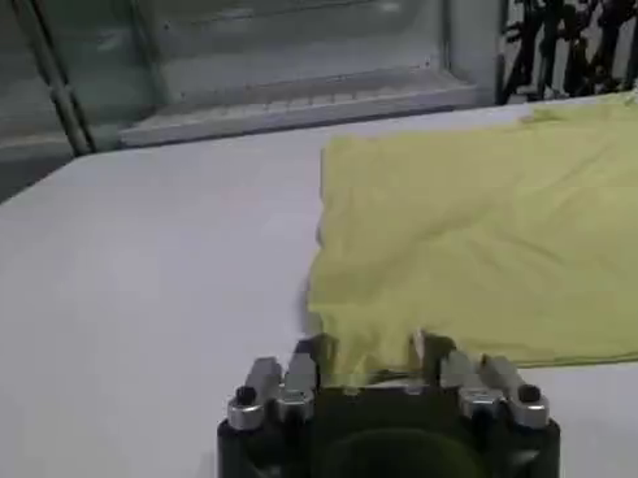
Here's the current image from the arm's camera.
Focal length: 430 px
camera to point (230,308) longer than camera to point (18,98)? No
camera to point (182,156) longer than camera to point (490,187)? Yes
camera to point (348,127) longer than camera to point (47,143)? No
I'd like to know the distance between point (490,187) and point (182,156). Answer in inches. 16.7
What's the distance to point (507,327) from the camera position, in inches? 8.8
